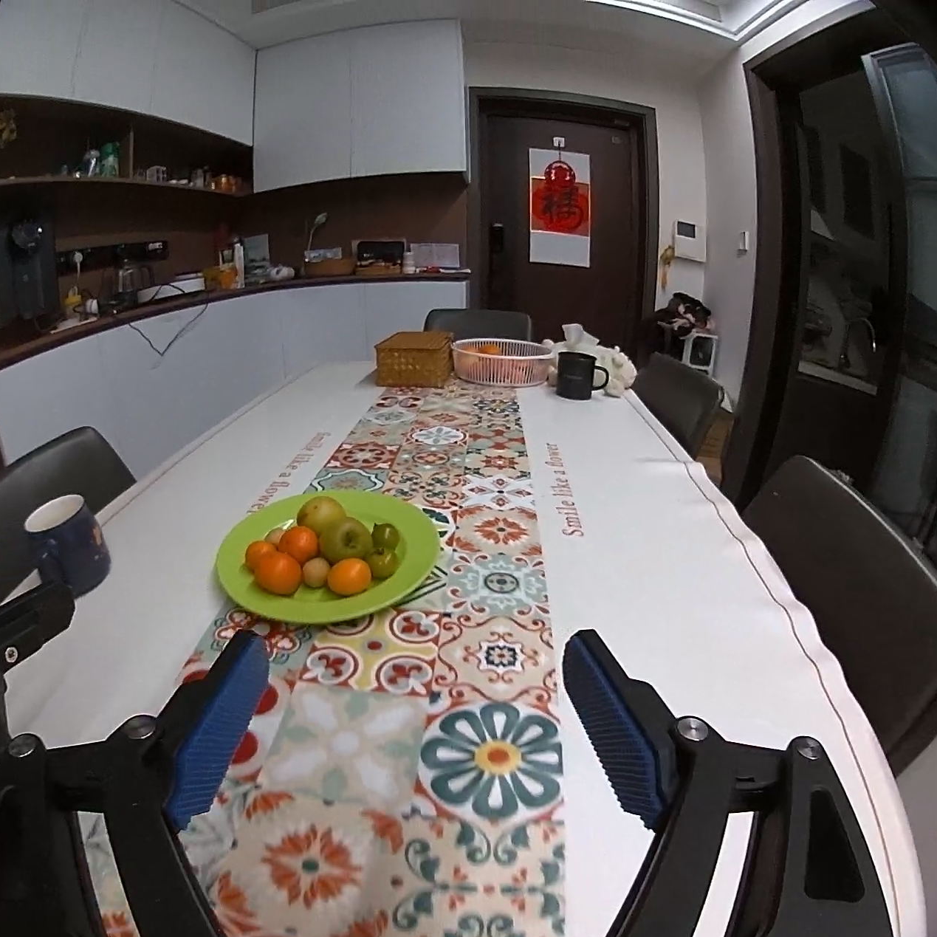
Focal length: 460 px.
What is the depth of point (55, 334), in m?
0.808
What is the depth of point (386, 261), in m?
1.998
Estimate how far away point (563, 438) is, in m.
0.734
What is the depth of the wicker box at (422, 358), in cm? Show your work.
Real size ≈ 17.5 cm
Opposite edges: (376, 358), (452, 358)
Apparent size = 452 − 376 = 76 px
Depth = focal length × real size ÷ apparent size = 460 × 17.5 ÷ 76 = 105.9 cm
